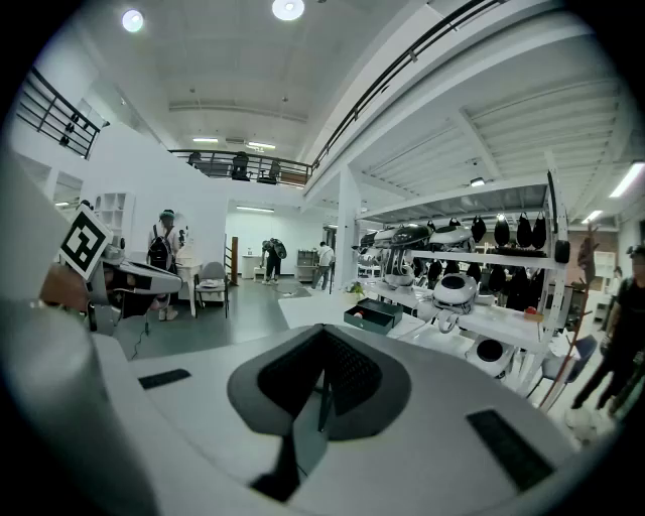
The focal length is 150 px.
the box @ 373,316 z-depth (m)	0.81
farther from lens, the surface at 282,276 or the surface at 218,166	surface at 282,276
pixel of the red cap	not visible
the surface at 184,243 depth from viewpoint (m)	2.08
